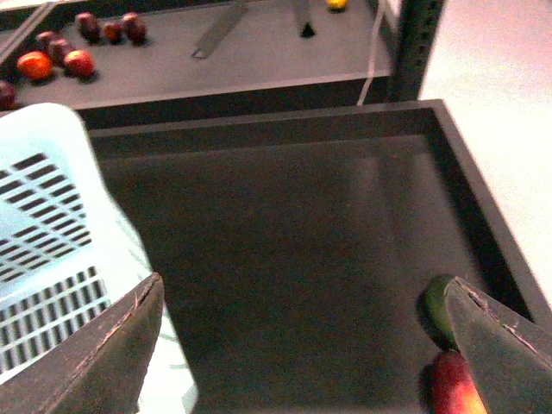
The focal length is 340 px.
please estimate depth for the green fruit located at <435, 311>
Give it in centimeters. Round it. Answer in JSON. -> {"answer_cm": 47}
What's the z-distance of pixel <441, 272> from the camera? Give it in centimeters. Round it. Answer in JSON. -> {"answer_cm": 54}
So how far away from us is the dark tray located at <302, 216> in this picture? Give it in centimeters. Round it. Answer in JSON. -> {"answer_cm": 64}
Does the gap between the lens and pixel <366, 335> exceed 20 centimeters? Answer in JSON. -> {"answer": true}
